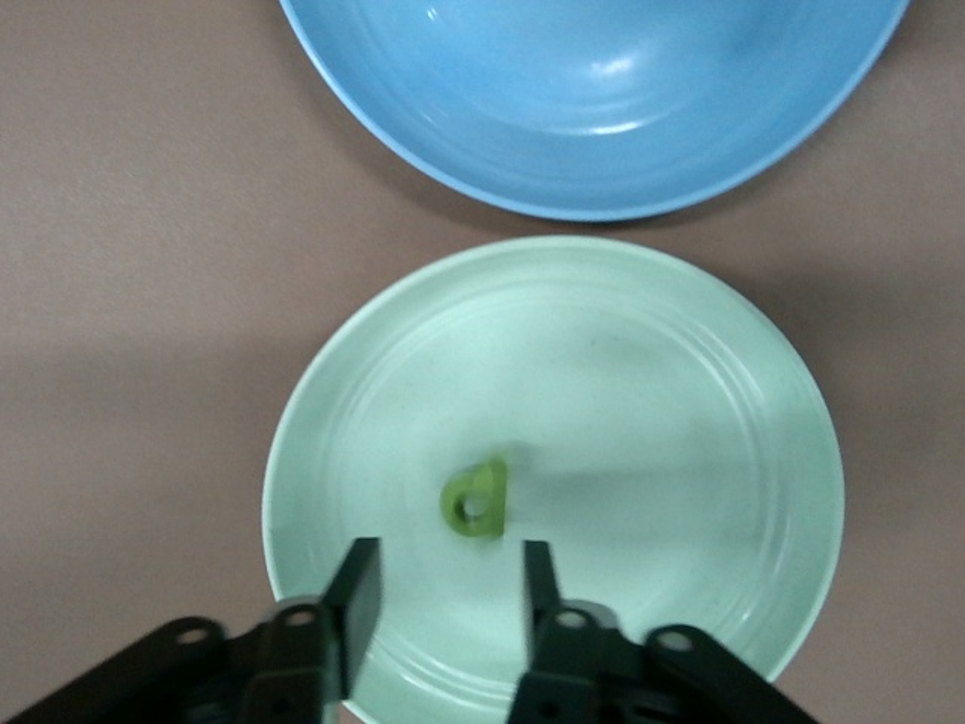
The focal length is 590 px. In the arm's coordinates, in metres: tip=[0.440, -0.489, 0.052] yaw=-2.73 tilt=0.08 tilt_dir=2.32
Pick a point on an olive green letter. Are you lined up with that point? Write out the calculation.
Olive green letter: pixel (478, 501)
Spot straight below the gripper: (454, 529)
Offset right in the image: about 0.009 m
Offset up in the image: about 0.008 m
Image right, in the arm's axes = (cos(yaw), sin(yaw)) = (cos(-2.73), sin(-2.73)) = (-0.916, -0.400)
Image up, in the arm's axes = (-sin(yaw), cos(yaw)) = (0.400, -0.916)
Move = offset right * image right + offset up * image up = 0.009 * (-0.916, -0.400) + 0.008 * (0.400, -0.916) = (-0.005, -0.011) m
New position = tip + move = (0.440, -0.489) + (-0.005, -0.011) = (0.435, -0.500) m
Length of the move = sqrt((-0.005)^2 + (-0.011)^2) = 0.012 m
Lined up (within 0.02 m)? 0.012 < 0.02, so yes
